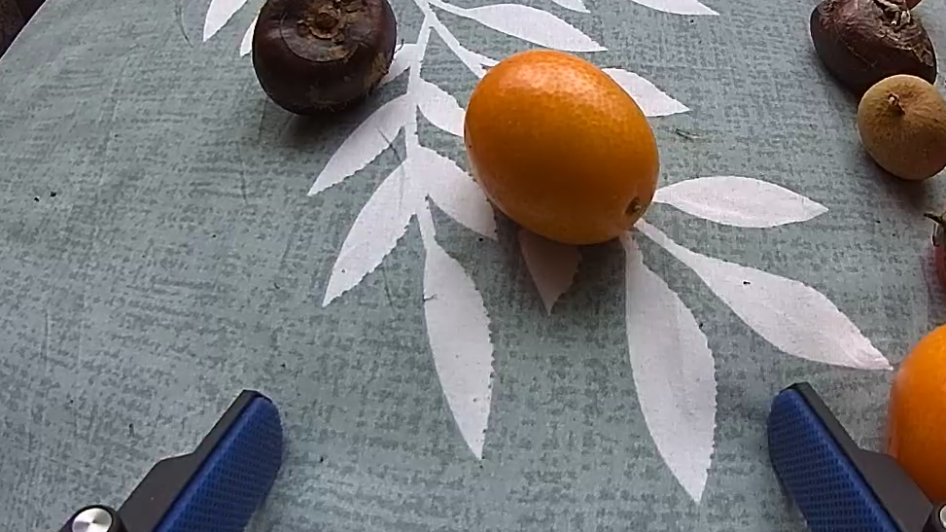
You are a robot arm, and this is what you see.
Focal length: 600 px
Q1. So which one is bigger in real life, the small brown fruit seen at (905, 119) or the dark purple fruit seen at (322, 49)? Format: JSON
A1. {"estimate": "dark purple fruit"}

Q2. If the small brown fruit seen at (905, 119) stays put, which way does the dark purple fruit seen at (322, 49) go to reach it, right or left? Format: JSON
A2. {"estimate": "right"}

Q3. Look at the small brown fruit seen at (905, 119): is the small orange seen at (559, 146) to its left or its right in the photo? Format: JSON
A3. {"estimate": "left"}

